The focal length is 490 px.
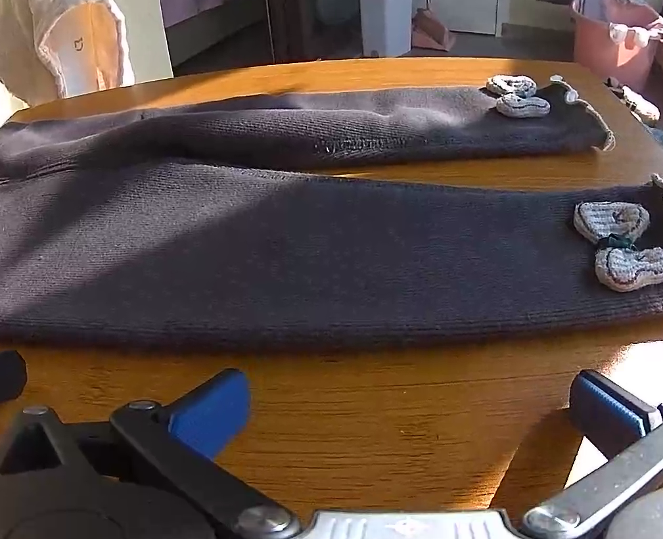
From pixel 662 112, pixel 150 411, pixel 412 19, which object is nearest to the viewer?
pixel 150 411

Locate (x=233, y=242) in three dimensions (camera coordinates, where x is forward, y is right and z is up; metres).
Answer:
(0.214, -0.043, 0.012)

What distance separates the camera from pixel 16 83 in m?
0.457

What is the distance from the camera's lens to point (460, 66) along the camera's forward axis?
37.8 cm

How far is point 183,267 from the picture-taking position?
0.205m

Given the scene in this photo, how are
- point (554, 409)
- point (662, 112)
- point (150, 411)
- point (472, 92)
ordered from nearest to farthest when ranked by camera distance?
point (150, 411) < point (554, 409) < point (472, 92) < point (662, 112)

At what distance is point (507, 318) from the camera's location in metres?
0.166

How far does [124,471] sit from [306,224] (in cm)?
14.7

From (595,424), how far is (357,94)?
273 millimetres

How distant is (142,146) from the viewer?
0.871 feet

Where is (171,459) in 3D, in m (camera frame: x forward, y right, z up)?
(0.076, -0.028, -0.032)

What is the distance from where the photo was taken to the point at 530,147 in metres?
0.258

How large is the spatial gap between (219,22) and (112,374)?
2279 mm

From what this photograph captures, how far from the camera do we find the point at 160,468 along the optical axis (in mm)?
73

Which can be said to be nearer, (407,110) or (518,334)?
(518,334)

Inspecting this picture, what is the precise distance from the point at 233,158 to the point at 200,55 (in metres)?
2.048

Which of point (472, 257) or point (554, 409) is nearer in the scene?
point (554, 409)

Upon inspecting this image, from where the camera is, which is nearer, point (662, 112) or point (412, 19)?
point (662, 112)

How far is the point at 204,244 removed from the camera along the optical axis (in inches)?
8.49

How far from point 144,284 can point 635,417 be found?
0.607ft

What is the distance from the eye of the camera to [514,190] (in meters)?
0.238

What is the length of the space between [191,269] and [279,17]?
1.699 m

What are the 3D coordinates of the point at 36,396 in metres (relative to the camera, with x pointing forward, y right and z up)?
(0.168, -0.121, -0.050)
